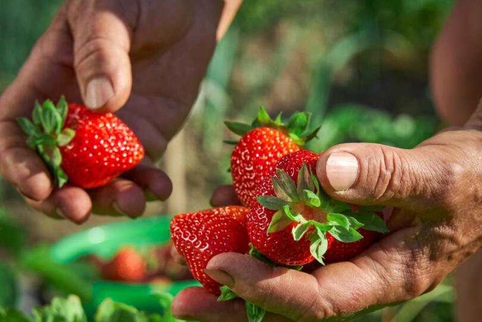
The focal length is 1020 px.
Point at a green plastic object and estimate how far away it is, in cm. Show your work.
Position in the image: (108, 248)
Endpoints: (60, 240), (199, 285)
Size in the image = √((199 − 60)² + (285 − 240)²) = 146 px
Physical size ≈ 13.8 cm
Depth = focal length × physical size ÷ size in the image = 1020 × 13.8 ÷ 146 = 96.4 cm
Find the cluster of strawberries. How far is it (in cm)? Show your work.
Position in the image: (276, 206)
Endpoints: (171, 222), (379, 208)
Size in the image = √((379 − 171)² + (222 − 208)²) = 208 px
Physical size ≈ 10.2 cm
Depth = focal length × physical size ÷ size in the image = 1020 × 10.2 ÷ 208 = 50.0 cm
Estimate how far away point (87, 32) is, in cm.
62.6
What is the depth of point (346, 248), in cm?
51.5
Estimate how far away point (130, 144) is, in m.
0.62
